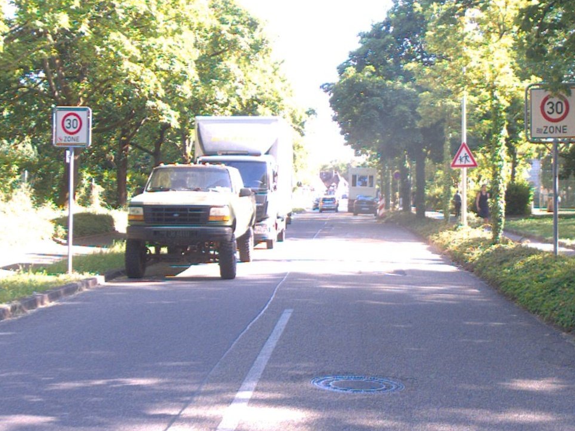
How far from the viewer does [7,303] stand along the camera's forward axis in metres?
12.5

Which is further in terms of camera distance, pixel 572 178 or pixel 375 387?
pixel 572 178

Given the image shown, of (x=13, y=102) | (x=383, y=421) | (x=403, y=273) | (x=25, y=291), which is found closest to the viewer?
(x=383, y=421)

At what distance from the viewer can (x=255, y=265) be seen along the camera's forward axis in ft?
68.0

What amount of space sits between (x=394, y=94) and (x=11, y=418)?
38.9 metres

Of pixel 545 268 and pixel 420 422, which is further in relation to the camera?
pixel 545 268

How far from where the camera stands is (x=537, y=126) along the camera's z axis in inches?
662

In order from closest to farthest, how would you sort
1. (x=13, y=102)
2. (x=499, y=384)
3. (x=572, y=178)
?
(x=499, y=384) < (x=13, y=102) < (x=572, y=178)

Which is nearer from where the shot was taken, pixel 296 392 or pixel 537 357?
pixel 296 392

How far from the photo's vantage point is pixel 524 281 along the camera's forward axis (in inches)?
595

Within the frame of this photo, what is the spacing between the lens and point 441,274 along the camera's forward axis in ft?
64.0

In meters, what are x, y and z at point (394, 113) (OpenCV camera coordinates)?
(4.82, -4.38, 43.60)

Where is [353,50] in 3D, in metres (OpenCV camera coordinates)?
(3.22, -7.73, 47.31)

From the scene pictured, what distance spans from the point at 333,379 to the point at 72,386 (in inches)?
84.5

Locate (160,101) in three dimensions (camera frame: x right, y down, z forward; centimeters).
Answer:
(-406, -347, 3071)

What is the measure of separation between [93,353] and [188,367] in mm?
1370

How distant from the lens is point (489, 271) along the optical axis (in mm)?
18343

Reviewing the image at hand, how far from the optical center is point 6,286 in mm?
14782

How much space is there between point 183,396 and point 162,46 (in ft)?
53.8

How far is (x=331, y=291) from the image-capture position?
15593 millimetres

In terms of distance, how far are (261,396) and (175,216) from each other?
10.3 metres

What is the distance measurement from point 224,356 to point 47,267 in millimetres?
10063

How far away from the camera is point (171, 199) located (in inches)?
687
